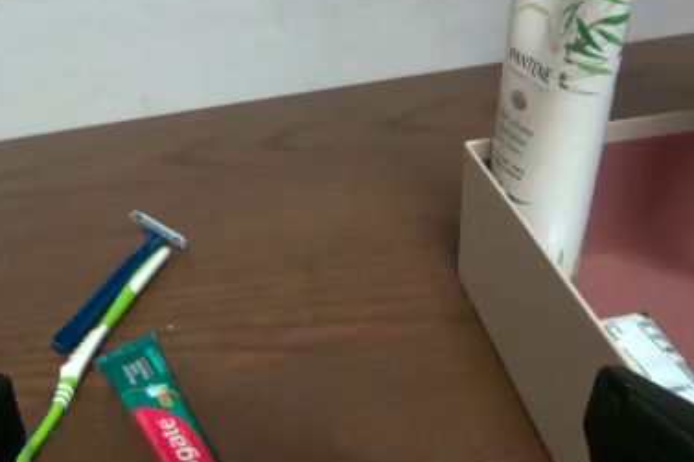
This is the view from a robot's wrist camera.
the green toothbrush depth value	12.7 inches
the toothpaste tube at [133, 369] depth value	12.3 inches
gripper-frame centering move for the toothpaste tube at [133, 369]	3.2 inches to the left and 5.9 inches down
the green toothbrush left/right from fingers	4.5 inches to the left
